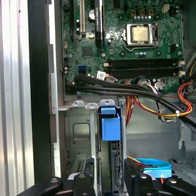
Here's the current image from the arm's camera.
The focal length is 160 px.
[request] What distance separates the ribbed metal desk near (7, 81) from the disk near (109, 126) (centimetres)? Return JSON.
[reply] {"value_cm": 26.7}
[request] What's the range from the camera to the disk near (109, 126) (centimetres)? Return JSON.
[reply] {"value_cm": 18.7}
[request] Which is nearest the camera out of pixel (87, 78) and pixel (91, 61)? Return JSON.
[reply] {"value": "pixel (87, 78)"}
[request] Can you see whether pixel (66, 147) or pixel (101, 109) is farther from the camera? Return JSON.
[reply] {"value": "pixel (66, 147)"}
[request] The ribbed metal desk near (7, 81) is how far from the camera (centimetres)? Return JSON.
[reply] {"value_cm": 34.5}
